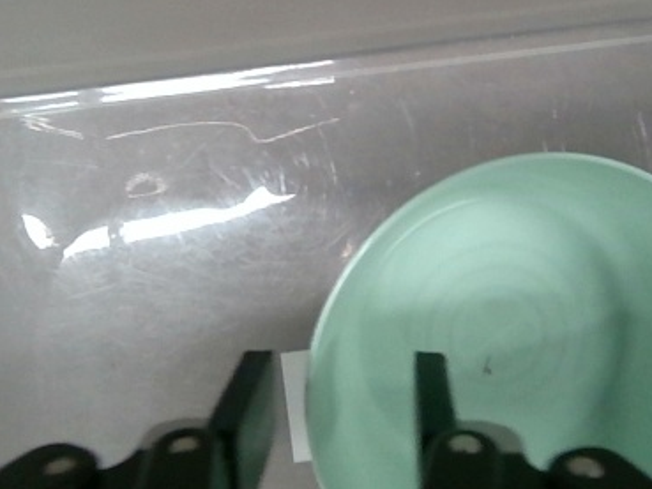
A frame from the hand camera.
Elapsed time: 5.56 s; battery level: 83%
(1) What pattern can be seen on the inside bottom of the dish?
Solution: Faint concentric rings
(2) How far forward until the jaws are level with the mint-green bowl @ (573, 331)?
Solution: 5.5 centimeters
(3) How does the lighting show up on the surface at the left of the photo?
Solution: Bright white glare reflects off the shiny surface in streaks.
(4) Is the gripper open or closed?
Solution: Open
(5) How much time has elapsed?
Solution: 5.56 s
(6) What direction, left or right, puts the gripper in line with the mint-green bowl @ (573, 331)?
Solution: right
